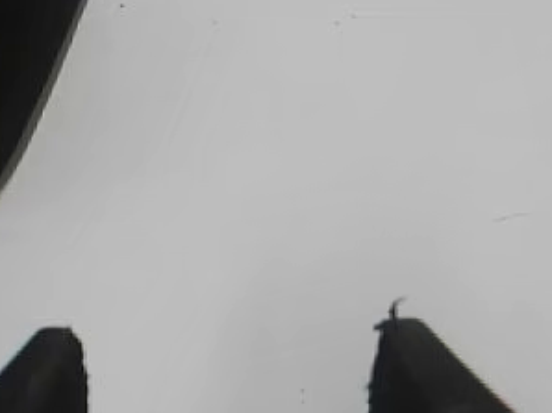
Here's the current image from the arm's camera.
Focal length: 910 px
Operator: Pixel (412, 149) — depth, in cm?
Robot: 41.1 centimeters
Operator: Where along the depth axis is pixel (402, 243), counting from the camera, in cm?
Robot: 38.5 centimeters
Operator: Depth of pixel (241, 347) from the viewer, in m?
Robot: 0.355 meters
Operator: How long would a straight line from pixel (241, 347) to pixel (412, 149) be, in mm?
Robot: 124 millimeters
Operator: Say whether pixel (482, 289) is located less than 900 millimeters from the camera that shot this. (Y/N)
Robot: Y
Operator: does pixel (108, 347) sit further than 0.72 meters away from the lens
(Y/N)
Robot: N
